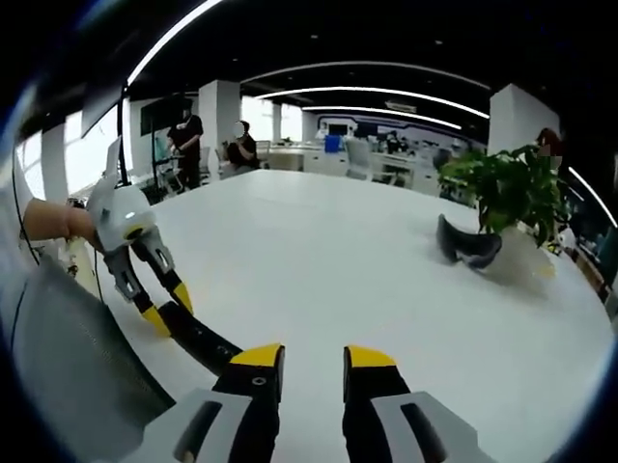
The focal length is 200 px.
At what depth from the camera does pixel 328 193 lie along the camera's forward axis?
0.78 m

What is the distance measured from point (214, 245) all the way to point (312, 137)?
577.9 centimetres

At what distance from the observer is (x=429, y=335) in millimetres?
224

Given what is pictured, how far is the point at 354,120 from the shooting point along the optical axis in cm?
475.9

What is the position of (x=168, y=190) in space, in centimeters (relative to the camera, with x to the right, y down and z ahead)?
(-163.0, -63.5, 187.2)

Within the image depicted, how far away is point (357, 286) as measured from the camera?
315 millimetres

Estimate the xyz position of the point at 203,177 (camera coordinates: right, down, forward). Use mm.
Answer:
(-1765, -1134, 2901)

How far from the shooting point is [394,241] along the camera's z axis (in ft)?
1.48

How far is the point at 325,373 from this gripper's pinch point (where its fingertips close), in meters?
0.10

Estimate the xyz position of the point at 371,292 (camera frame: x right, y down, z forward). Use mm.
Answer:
(96, 74, 303)

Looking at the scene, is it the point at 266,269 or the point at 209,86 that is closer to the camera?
the point at 266,269

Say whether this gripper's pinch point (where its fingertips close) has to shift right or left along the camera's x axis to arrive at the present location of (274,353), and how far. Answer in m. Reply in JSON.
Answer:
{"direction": "left", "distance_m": 0.031}

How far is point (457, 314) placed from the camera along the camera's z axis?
0.25 meters

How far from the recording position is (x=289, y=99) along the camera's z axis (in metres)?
4.82

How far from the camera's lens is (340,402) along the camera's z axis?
0.16 metres

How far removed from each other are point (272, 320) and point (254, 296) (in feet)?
0.18

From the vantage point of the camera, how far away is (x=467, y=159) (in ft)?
1.31

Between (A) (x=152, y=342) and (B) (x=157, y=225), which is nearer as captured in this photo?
(A) (x=152, y=342)

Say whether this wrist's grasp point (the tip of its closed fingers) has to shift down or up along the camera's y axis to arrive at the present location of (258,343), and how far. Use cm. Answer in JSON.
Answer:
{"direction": "down", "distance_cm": 6.2}

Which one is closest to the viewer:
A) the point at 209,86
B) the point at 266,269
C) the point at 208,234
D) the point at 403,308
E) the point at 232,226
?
the point at 403,308

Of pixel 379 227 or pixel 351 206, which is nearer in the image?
pixel 379 227

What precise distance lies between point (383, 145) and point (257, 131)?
10.663 ft

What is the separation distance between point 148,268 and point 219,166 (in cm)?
365.7

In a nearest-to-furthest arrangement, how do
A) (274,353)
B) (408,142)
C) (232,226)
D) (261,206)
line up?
(274,353), (232,226), (261,206), (408,142)

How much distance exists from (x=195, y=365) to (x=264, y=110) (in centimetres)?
585.8

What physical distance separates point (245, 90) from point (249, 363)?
18.182 feet

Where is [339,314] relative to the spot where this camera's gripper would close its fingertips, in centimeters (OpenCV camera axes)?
(2.9, 3.9, 13.6)
